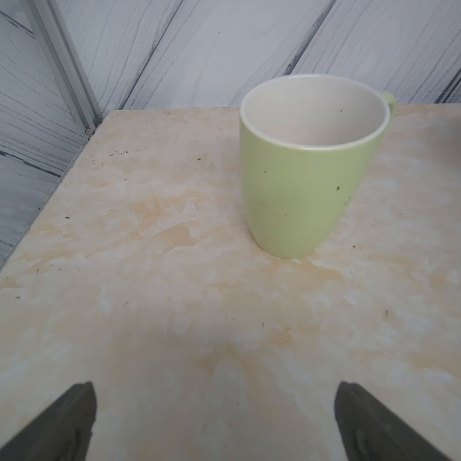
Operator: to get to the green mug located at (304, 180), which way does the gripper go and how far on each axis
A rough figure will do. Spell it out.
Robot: right fifty-four millimetres, up fifty-two millimetres, forward seventy-four millimetres
